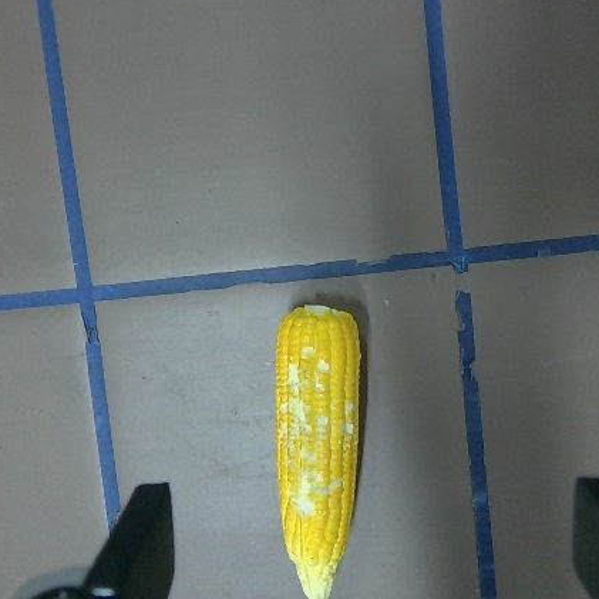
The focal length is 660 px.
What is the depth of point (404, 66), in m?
0.404
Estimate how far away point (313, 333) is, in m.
0.375
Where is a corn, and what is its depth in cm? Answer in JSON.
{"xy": [317, 353], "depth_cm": 37.2}
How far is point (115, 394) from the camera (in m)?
0.433
